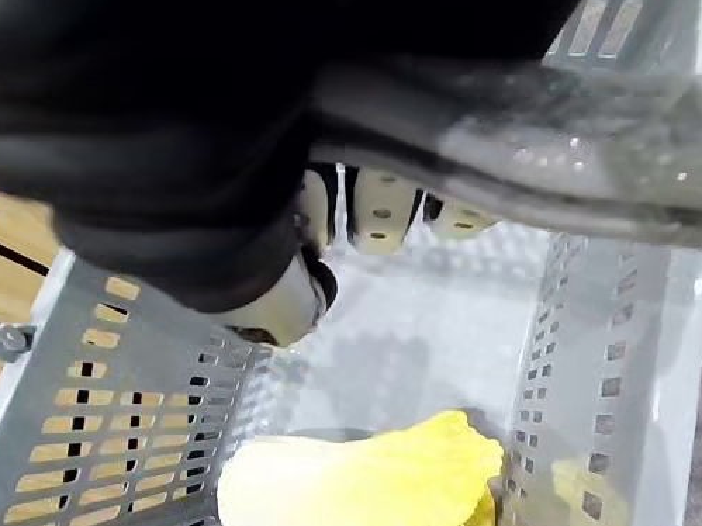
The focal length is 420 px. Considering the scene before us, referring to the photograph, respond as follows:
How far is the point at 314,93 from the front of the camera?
0.063 meters

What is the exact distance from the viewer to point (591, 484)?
14.5 cm

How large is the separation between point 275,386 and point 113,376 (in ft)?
0.480

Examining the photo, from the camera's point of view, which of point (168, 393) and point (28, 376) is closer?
point (28, 376)

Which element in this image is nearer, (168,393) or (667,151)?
(667,151)

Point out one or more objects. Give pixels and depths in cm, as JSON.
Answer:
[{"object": "basket handle", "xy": [546, 151], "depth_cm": 6.0}]

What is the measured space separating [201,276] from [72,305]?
0.598 feet

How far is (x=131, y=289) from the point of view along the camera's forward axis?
9.39 inches

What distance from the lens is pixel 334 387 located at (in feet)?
1.121

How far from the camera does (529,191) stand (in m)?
0.063

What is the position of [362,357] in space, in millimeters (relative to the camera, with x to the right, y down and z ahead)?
(9, 77, 343)

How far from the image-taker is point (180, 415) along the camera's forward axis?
11.54 inches

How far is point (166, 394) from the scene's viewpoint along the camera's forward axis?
27.6 centimetres

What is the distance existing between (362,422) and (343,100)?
0.300 meters

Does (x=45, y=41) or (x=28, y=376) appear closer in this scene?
(x=45, y=41)

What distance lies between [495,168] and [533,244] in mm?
293

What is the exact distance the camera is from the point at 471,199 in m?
0.069

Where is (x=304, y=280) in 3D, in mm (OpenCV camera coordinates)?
(-10, 4, 93)
